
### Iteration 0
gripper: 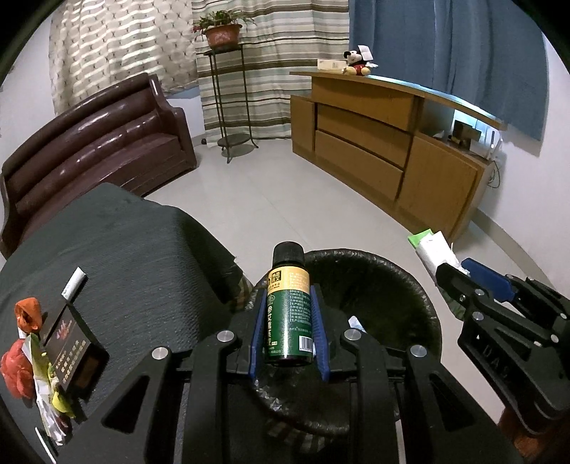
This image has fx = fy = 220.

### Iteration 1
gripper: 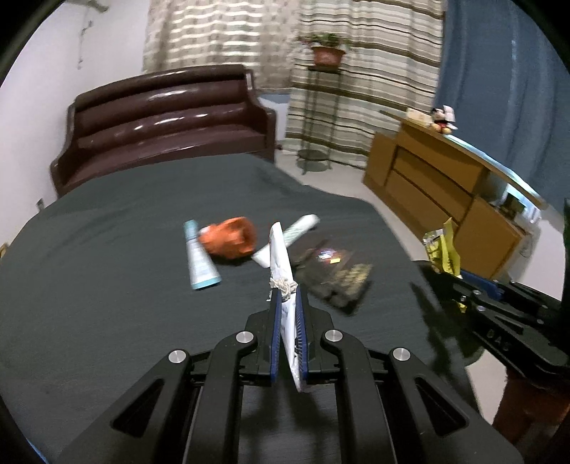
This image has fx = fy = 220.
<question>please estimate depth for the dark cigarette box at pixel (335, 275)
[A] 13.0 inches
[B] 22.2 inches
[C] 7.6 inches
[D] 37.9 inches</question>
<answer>C</answer>
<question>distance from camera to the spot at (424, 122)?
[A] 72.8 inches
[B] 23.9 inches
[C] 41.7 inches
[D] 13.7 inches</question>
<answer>C</answer>
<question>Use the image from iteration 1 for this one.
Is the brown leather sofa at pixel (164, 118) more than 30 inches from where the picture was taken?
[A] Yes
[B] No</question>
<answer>A</answer>
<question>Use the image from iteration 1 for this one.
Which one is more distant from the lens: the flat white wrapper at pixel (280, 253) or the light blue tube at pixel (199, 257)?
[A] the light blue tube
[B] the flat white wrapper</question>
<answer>A</answer>
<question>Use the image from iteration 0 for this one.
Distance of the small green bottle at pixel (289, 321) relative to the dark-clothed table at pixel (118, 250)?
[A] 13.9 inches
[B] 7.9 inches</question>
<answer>B</answer>
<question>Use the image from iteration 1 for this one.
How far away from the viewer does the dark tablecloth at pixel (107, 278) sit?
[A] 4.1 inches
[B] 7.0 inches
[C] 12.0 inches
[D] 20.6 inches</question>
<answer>B</answer>
